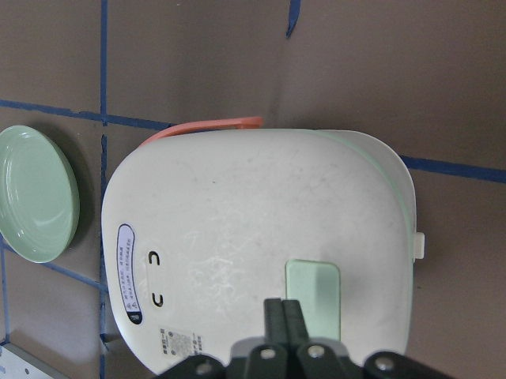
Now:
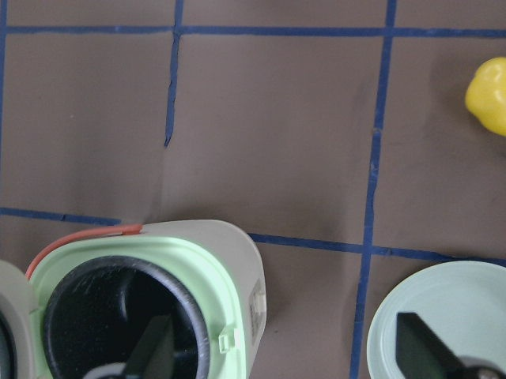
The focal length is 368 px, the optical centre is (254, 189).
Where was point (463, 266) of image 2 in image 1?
out of view
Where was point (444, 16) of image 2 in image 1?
out of view
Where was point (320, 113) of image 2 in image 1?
out of view
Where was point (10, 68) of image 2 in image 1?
out of view
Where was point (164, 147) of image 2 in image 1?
[286, 37]
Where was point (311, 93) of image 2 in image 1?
out of view
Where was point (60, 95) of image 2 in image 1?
out of view
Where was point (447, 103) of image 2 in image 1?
out of view
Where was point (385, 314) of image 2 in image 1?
out of view
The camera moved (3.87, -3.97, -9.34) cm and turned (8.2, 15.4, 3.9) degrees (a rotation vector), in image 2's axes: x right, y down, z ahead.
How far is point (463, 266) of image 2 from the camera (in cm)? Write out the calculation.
Match in image 1: out of view, so can't triangulate
Depth by eye ≈ 38.0 cm
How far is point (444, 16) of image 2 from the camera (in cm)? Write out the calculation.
Match in image 1: out of view, so can't triangulate
Depth by eye ≈ 38.7 cm
